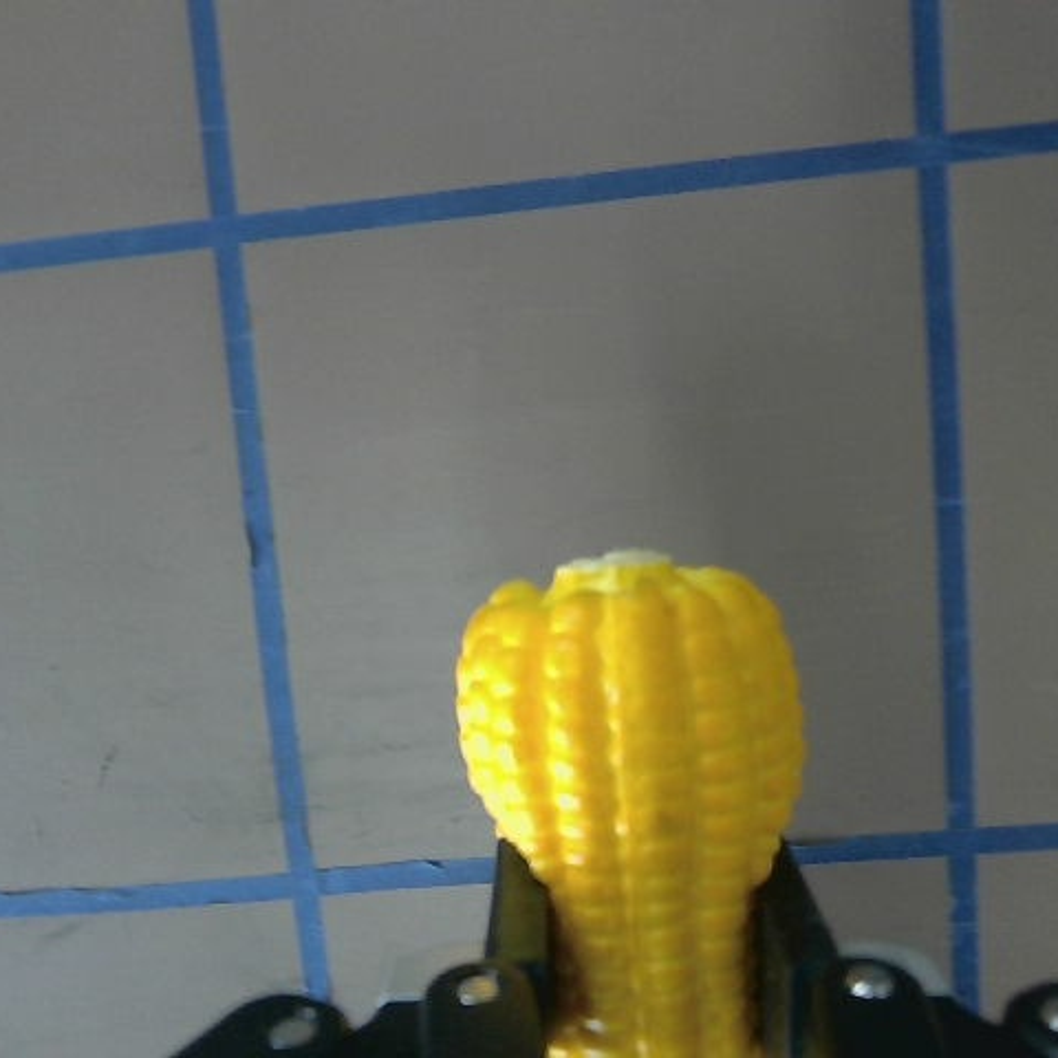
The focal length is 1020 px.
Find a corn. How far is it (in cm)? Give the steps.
Pixel: (631, 693)
Endpoints: (486, 804), (792, 804)
Apparent size = 792 - 486 = 306 px
True size: about 4.5 cm
Distance = focal length * true size / apparent size = 1020 * 4.5 / 306 = 15.0 cm
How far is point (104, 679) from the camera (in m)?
0.37
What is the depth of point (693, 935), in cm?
14.2
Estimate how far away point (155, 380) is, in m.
0.36
